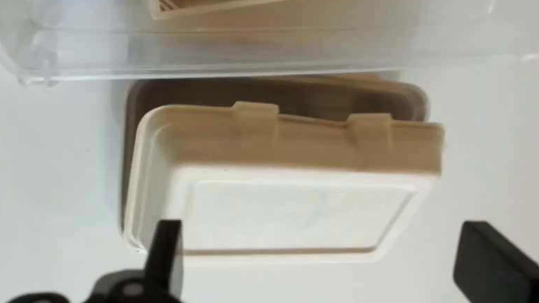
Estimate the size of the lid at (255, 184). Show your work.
True size ≈ 20.9 cm
Endpoints: (130, 174), (422, 198)
Apparent size = √((422 - 130)² + (198 - 174)²) = 293 px
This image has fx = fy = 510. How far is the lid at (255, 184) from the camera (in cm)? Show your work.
Distance = focal length · true size / apparent size = 510 · 20.9 / 293 = 36.4 cm
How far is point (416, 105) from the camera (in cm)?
39.2
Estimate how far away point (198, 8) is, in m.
0.305
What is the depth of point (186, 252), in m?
0.372
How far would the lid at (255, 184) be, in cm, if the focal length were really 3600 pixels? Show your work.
Distance = focal length · true size / apparent size = 3600 · 20.9 / 293 = 256.8 cm
